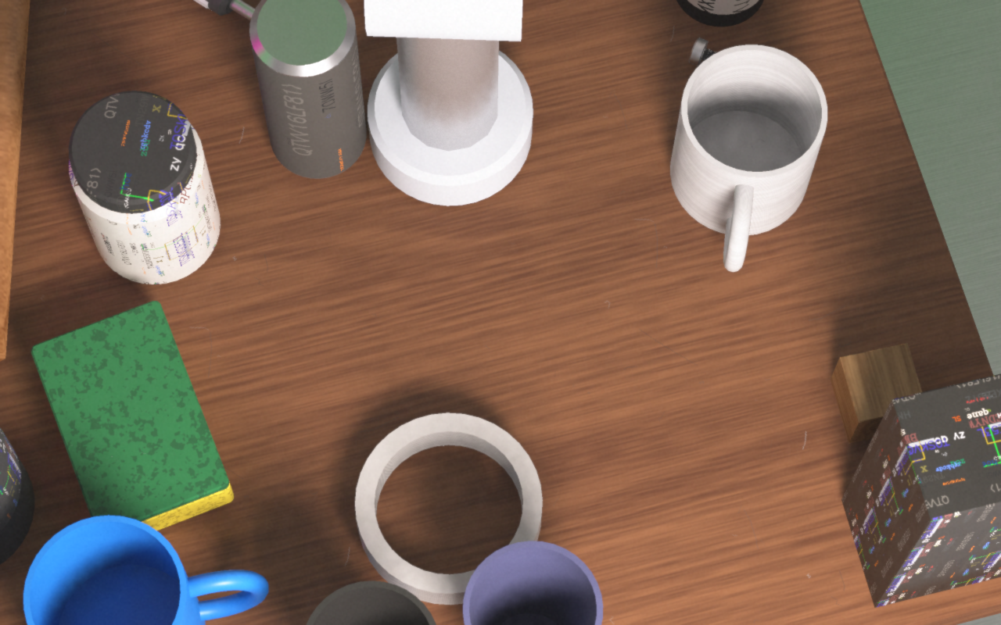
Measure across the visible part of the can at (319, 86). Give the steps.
Real span ≈ 5.2 cm
Endpoints: (260, 92), (360, 82)
Apparent span = sqrt((360 - 260)^2 + (92 - 82)^2) = 100 px
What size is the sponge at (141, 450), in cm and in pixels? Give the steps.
Real span ≈ 11.3 cm
Endpoints: (94, 323), (170, 525)
Apparent span = sqrt((170 - 94)^2 + (525 - 323)^2) = 216 px
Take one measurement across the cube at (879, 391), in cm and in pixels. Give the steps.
Real span ≈ 4.4 cm
Endpoints: (837, 403), (918, 380)
Apparent span = sqrt((918 - 837)^2 + (403 - 380)^2) = 84 px
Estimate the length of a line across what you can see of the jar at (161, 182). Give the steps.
Real span ≈ 6.6 cm
Endpoints: (80, 204), (207, 171)
Apparent span = sqrt((207 - 80)^2 + (204 - 171)^2) = 131 px
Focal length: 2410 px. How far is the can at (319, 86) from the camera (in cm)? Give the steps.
Distance from the camera = focal length * real span / apparent span = 2410 * 5.2 / 100 = 125.3 cm
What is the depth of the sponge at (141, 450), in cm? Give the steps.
Distance from the camera = focal length * real span / apparent span = 2410 * 11.3 / 216 = 126.1 cm
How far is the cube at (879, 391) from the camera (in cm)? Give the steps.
Distance from the camera = focal length * real span / apparent span = 2410 * 4.4 / 84 = 126.2 cm
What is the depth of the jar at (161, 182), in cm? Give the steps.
Distance from the camera = focal length * real span / apparent span = 2410 * 6.6 / 131 = 121.4 cm
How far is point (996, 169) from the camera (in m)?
2.04
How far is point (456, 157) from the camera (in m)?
1.29
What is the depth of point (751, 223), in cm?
129.5
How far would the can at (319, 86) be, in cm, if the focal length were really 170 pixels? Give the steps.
Distance from the camera = focal length * real span / apparent span = 170 * 5.2 / 100 = 8.8 cm
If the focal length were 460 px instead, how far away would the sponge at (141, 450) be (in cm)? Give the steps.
Distance from the camera = focal length * real span / apparent span = 460 * 11.3 / 216 = 24.1 cm
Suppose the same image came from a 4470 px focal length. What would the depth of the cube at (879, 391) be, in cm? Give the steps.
Distance from the camera = focal length * real span / apparent span = 4470 * 4.4 / 84 = 234.1 cm
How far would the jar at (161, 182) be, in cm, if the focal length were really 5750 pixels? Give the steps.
Distance from the camera = focal length * real span / apparent span = 5750 * 6.6 / 131 = 289.7 cm
